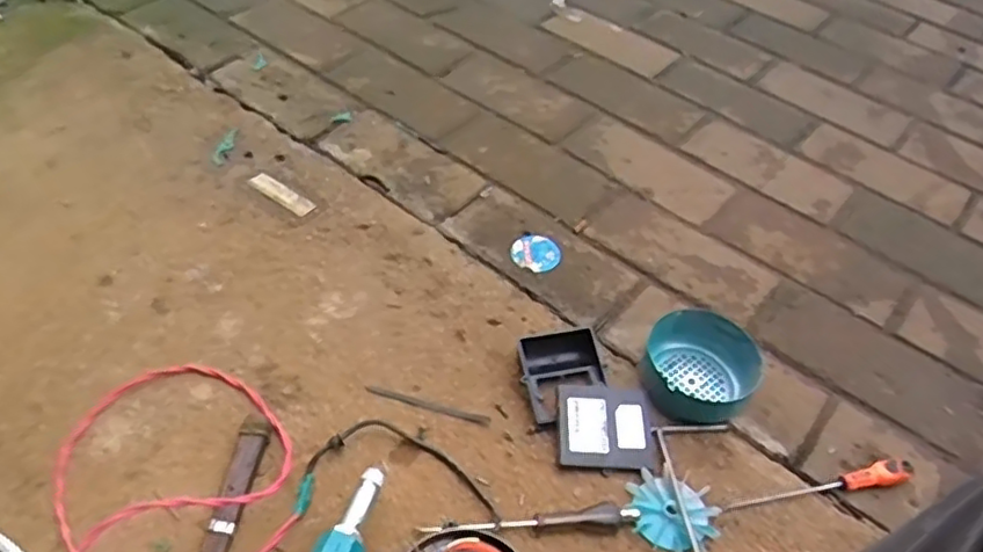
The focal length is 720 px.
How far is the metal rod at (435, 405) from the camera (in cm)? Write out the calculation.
Edges: (365, 389), (489, 422)
Actual size parallel to the image plane ≈ 16.3 cm
Size in the image = √((489 − 365)² + (422 − 389)²) = 128 px
Distance from the camera = focal length × actual size ÷ size in the image = 720 × 16.3 ÷ 128 = 91.7 cm
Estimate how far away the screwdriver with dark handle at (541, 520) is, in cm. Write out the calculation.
Edges: (418, 527), (638, 517)
Actual size parallel to the image plane ≈ 24.6 cm
Size in the image = √((638 − 418)² + (527 − 517)²) = 220 px
Distance from the camera = focal length × actual size ÷ size in the image = 720 × 24.6 ÷ 220 = 80.5 cm
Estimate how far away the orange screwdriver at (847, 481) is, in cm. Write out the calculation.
Edges: (723, 506), (911, 476)
Actual size parallel to the image plane ≈ 22.5 cm
Size in the image = √((911 − 723)² + (506 − 476)²) = 190 px
Distance from the camera = focal length × actual size ÷ size in the image = 720 × 22.5 ÷ 190 = 85.3 cm
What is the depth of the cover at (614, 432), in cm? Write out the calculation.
Edges: (557, 427), (652, 427)
Actual size parallel to the image plane ≈ 11.6 cm
Size in the image = 652 − 557 = 95 px
Distance from the camera = focal length × actual size ÷ size in the image = 720 × 11.6 ÷ 95 = 87.9 cm
